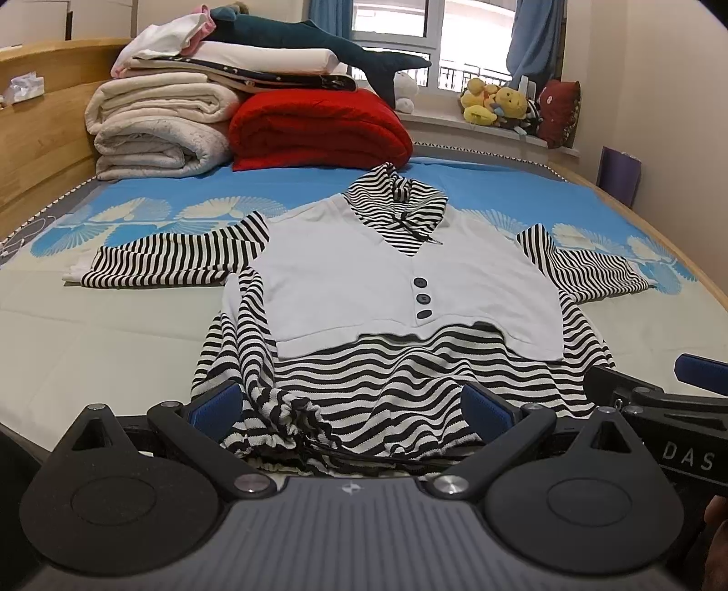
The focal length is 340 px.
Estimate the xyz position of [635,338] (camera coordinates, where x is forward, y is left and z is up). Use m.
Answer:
(0.418, -0.468, -0.059)

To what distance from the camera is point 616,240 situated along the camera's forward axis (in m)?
0.75

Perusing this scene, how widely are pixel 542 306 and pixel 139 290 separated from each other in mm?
644

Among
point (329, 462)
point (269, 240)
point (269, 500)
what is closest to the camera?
point (269, 500)

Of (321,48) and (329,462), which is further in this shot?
(321,48)

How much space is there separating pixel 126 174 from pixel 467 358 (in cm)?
122.5

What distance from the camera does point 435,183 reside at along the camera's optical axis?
3.108 feet

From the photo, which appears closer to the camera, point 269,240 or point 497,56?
point 269,240

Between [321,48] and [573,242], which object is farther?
[321,48]

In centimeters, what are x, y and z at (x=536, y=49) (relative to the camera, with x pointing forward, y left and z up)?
(140.1, -110.5, 155.0)

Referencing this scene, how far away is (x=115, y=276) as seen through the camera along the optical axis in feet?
1.55

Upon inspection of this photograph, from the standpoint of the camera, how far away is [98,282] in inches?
18.13

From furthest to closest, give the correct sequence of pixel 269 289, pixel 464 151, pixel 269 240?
pixel 464 151, pixel 269 240, pixel 269 289

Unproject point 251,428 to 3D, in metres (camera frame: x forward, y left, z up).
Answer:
(0.253, 0.085, -0.102)

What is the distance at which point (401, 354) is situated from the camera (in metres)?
0.38

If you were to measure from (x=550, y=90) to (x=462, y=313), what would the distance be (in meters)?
1.63

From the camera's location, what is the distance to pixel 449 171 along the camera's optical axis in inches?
42.69

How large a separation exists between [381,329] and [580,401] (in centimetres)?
26.5

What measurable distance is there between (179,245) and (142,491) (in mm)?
560

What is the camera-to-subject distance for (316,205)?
0.70 m

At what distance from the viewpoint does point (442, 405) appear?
31.7cm

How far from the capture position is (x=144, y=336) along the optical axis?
0.38m

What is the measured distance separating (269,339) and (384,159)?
0.81 meters
